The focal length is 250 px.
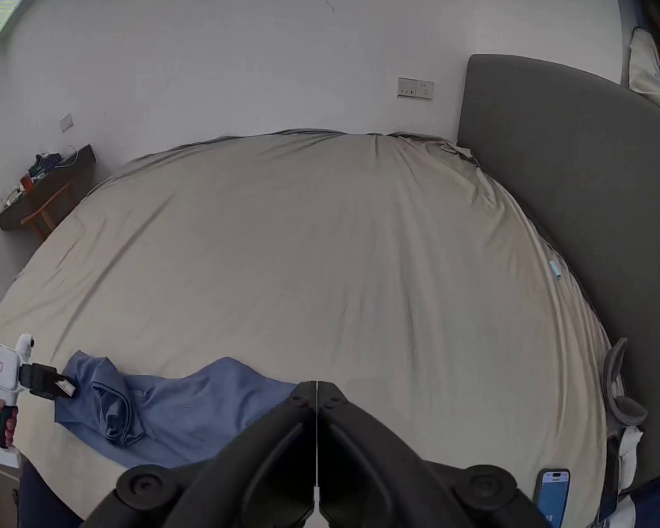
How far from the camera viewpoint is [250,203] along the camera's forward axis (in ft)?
2.074

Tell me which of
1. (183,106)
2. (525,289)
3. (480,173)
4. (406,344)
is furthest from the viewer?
(183,106)

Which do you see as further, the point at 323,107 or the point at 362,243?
the point at 323,107

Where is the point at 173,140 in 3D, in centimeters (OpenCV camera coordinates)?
(-87.8, -72.9, 112.3)

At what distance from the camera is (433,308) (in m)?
0.393

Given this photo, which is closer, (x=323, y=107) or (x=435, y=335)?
(x=435, y=335)

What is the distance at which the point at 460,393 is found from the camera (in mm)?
287

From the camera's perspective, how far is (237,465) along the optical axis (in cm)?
4.8

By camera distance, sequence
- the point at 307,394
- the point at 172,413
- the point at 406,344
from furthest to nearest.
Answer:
the point at 406,344 > the point at 172,413 > the point at 307,394

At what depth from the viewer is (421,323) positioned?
1.219 ft

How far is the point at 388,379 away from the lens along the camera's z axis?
309mm

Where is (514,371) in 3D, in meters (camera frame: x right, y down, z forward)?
(0.300, 0.165, 0.299)

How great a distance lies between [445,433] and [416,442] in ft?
0.142

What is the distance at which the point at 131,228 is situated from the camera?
22.81 inches

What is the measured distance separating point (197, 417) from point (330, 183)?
0.658m

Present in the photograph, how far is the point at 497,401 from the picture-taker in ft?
0.887

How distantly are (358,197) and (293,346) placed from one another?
0.444m

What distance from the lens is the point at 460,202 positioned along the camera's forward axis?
2.119 ft

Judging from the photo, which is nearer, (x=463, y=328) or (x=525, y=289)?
(x=463, y=328)

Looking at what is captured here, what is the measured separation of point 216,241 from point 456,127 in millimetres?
1277

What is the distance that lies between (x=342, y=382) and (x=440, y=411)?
0.144m

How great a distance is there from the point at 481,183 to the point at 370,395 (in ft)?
2.712

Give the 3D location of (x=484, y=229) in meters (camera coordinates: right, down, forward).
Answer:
(0.399, -0.094, 0.558)
